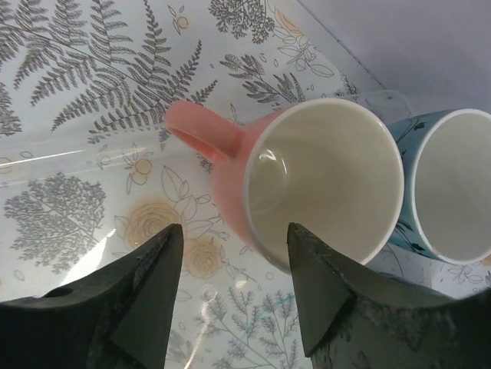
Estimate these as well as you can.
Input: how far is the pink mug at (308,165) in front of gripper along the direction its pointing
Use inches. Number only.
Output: 3
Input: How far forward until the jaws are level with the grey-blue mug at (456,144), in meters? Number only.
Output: 0.06
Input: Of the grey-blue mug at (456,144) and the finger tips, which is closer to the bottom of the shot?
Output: the finger tips
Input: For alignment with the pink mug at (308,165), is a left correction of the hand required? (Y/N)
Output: N
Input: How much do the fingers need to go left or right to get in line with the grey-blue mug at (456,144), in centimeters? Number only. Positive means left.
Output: -13
